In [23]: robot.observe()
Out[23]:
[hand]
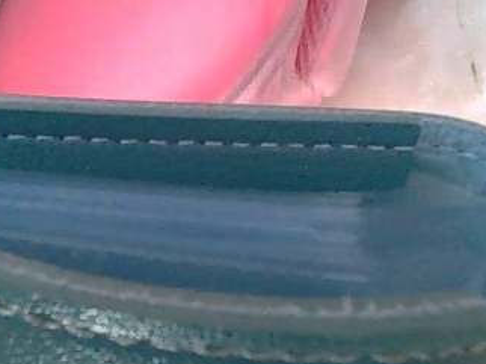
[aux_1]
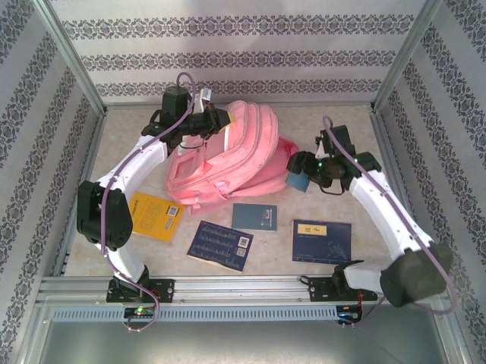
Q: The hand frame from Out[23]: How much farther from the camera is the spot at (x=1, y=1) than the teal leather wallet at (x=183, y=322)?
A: 22.5cm
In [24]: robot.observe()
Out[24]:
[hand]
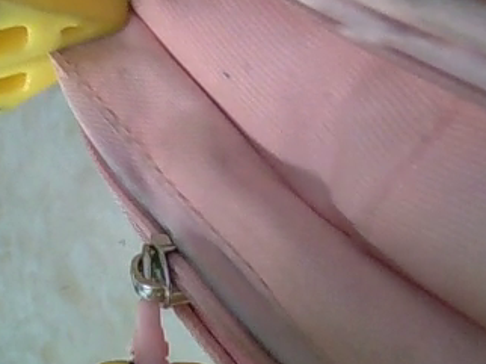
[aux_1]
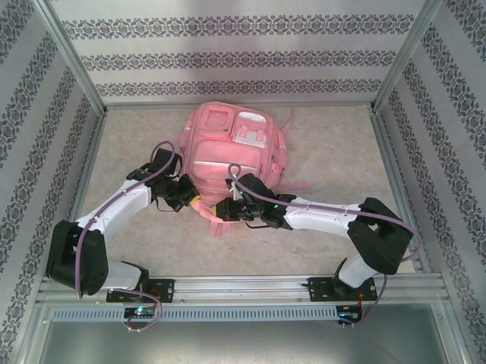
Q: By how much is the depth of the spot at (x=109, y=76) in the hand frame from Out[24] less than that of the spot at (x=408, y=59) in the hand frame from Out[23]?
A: 14.2cm
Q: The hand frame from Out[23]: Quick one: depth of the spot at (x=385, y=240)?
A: 6.3cm
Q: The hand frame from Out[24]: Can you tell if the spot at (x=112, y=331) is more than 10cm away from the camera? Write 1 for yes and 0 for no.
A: 1
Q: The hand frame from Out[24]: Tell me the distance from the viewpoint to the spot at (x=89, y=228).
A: 26.9cm
